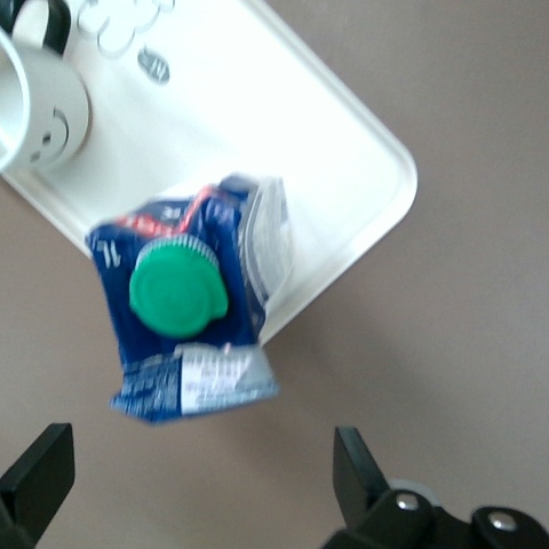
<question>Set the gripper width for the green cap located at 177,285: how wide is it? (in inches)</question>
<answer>1.3</answer>
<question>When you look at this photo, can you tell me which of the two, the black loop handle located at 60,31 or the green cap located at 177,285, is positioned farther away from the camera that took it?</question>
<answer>black loop handle</answer>
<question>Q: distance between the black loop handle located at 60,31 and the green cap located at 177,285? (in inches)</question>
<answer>9.6</answer>
